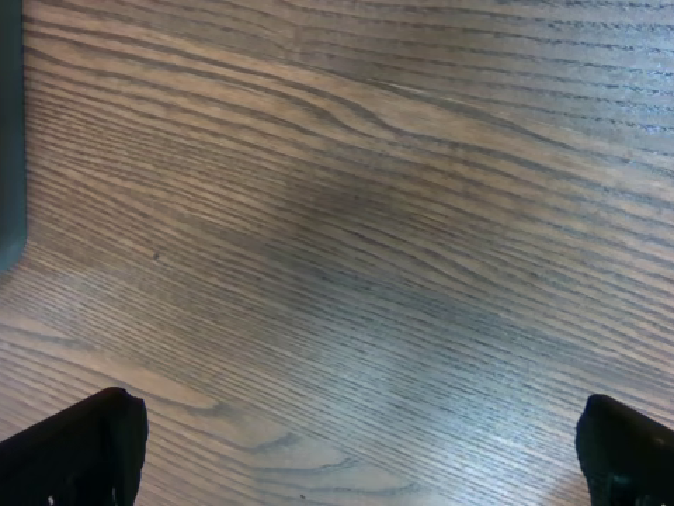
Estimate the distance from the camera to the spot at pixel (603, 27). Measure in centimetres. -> 13.9 cm
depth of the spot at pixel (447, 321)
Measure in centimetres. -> 18.1 cm
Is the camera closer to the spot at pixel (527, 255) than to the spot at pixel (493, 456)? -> yep
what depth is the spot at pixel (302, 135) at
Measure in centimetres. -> 18.0 cm
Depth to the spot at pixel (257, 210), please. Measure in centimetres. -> 19.6 cm
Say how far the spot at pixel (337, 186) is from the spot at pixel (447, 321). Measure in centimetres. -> 6.9 cm
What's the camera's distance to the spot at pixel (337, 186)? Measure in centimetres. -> 18.1 cm
